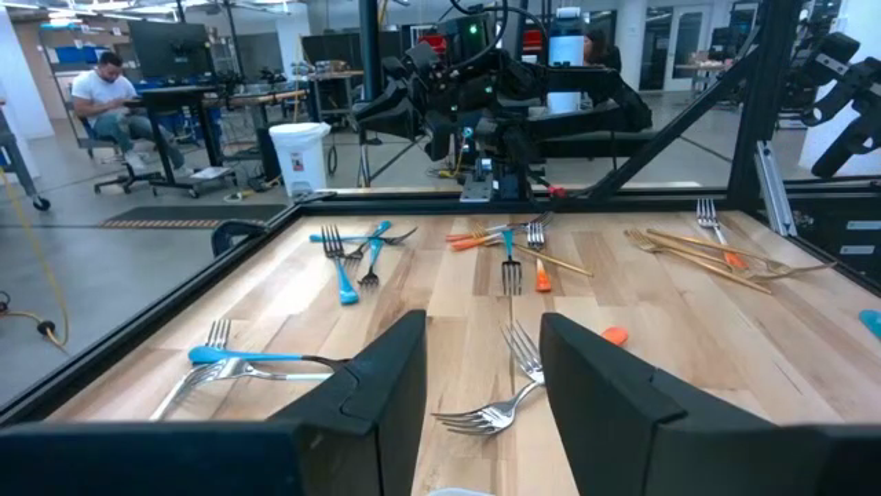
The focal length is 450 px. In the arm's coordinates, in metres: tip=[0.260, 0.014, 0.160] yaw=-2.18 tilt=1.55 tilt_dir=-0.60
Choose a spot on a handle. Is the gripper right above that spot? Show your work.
Handle: at (347, 291)
Where the gripper would land: below the picture
Error right in the picture ≈ -0.130 m
Error up in the picture ≈ 0.356 m
Picture right, in the arm's axes = (cos(yaw), sin(yaw)) = (cos(-2.18), sin(-2.18)) = (-0.572, -0.820)
Picture up, in the arm's axes = (-sin(yaw), cos(yaw)) = (0.820, -0.572)
Move = error right × picture right + error up × picture up = -0.130 × (-0.572, -0.820) + 0.356 × (0.820, -0.572) = (0.366, -0.097) m
Goal = tip + move = (0.260, 0.014) + (0.366, -0.097) = (0.626, -0.083) m
Length of the move = √(0.366² + (-0.097)²) = 0.379 m
Lined up (within 0.02 m)? 0.379 ≥ 0.02, so no
